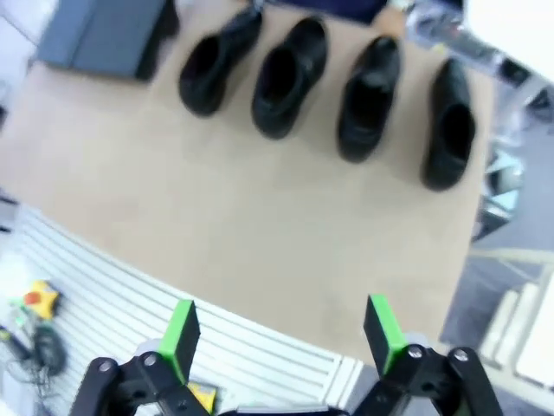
Query: what depth is the spot at (392, 270) at
1) 468mm 2) 778mm
Result: 1) 468mm
Query: what depth is the spot at (86, 48) at
1) 2369mm 2) 541mm 3) 1132mm
Result: 2) 541mm
Query: what depth is the spot at (418, 83) at
1) 251mm 2) 511mm 3) 358mm 4) 176mm
Result: 2) 511mm
Query: what depth is the spot at (408, 273) at
1) 3157mm 2) 1666mm 3) 879mm 4) 464mm
Result: 4) 464mm
Query: what depth is the spot at (180, 143) at
1) 1205mm 2) 548mm
Result: 2) 548mm
Query: what depth is the spot at (440, 13) at
1) 1447mm 2) 986mm
Result: 1) 1447mm
Query: distance from camera to the spot at (91, 285)?
1) 1407mm 2) 679mm
Result: 2) 679mm
Query: Please give distance of the spot at (86, 48) from the spot at (392, 270).
1) 769mm 2) 170mm 3) 80mm 4) 361mm
Result: 1) 769mm
